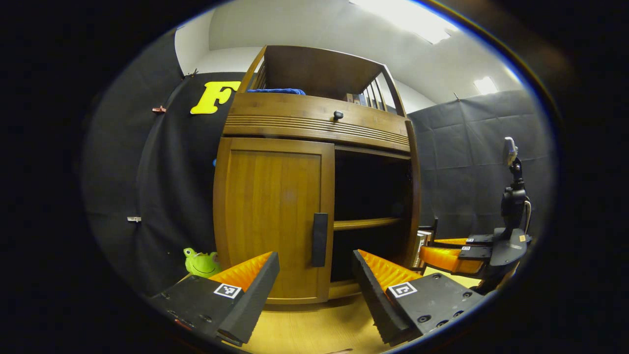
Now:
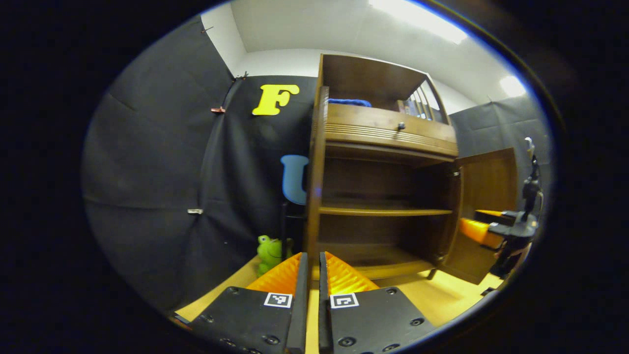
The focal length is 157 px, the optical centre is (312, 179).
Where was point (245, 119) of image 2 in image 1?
[183, 118]
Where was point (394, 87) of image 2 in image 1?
[344, 80]
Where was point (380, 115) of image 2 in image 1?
[314, 103]
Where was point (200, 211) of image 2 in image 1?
[138, 219]
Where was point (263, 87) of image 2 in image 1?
[207, 84]
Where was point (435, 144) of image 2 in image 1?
[383, 137]
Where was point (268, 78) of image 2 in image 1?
[215, 75]
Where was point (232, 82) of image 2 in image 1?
[181, 80]
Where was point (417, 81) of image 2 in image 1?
[372, 73]
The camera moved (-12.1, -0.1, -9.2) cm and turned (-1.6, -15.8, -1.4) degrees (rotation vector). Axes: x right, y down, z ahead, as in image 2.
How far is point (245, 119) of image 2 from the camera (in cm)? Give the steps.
Same point in image 1: (183, 118)
Lens distortion: too large to triangulate
Depth by eye: about 89.6 cm
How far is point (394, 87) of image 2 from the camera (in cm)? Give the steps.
Same point in image 1: (344, 80)
Lens distortion: too large to triangulate
Depth by eye: about 73.0 cm
